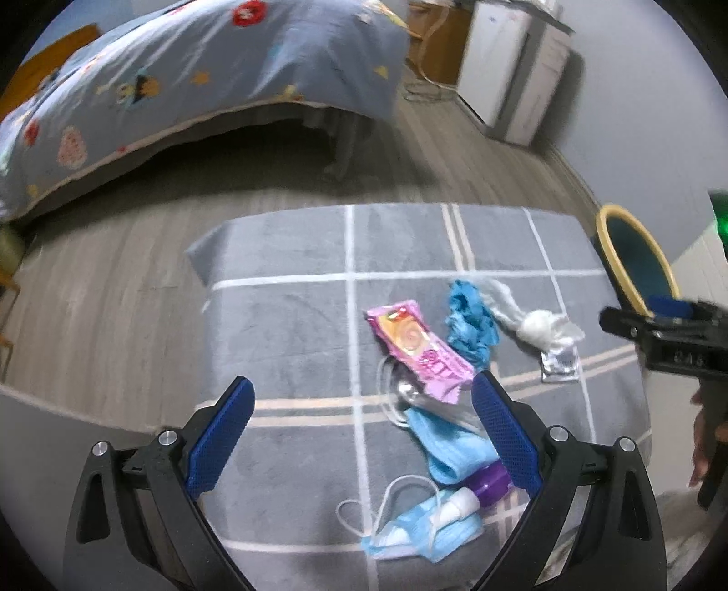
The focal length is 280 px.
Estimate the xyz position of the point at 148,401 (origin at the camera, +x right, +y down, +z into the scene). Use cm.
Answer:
(-41.1, 19.3, 38.8)

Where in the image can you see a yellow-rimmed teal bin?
[637,263]

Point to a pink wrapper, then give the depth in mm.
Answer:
(418, 349), 208 mm

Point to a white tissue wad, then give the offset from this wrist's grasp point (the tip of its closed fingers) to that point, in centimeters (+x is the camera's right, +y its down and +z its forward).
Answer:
(538, 324), offset (16.7, -1.1, 10.0)

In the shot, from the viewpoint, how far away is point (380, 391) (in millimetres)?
224

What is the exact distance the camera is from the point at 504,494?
0.154 m

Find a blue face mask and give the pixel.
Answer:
(423, 527)

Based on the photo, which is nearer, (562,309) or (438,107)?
(562,309)

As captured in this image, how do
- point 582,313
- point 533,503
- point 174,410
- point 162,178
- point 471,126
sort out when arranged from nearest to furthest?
point 533,503 < point 582,313 < point 174,410 < point 162,178 < point 471,126

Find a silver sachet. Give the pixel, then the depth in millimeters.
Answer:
(559,363), 233 millimeters

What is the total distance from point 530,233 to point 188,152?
1.018 meters

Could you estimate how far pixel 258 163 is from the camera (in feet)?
2.276

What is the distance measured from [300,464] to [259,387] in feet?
0.238

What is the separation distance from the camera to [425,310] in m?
0.261

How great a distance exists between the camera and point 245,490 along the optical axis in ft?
0.566

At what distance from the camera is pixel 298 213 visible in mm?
303

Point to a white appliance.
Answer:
(513, 68)

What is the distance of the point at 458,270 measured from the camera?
28.5 centimetres

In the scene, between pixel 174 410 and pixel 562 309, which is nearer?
pixel 562 309

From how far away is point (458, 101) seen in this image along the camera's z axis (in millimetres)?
1002

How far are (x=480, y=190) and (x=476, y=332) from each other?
0.629m

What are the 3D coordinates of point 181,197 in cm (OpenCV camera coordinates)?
(-51.5, -28.8, 62.4)

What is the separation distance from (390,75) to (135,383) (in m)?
0.834
